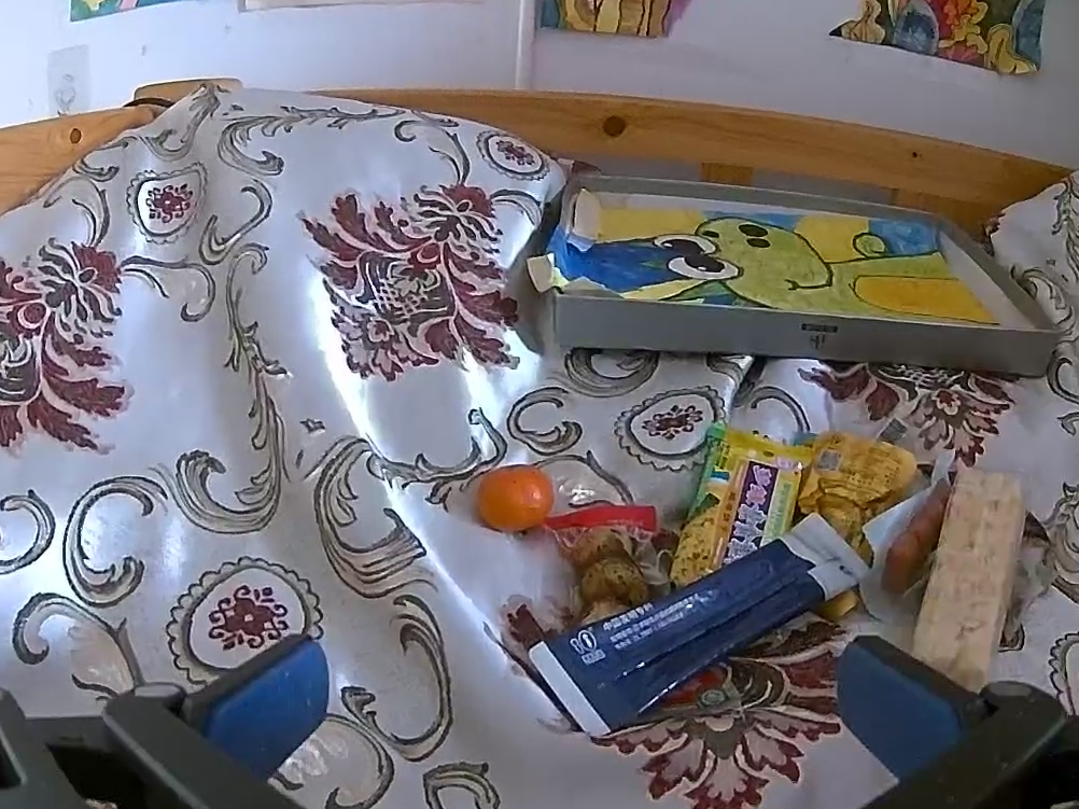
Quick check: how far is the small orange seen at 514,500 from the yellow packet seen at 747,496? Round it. Best guess: 12 cm.
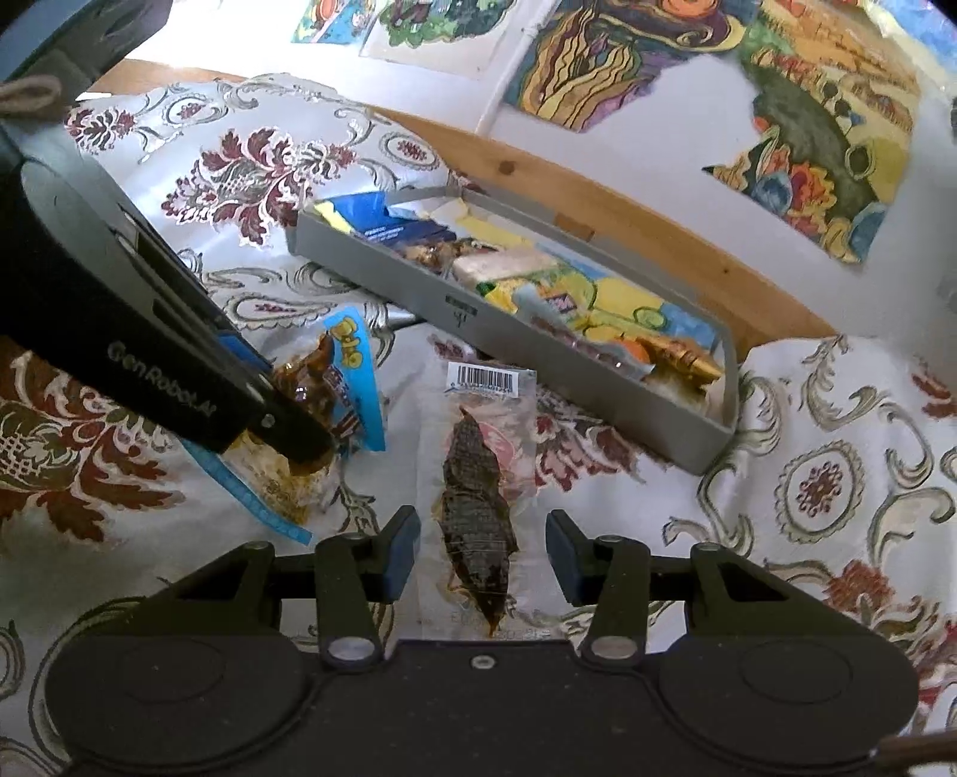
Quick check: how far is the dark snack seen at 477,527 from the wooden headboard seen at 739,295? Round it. Best guess: 43 cm.
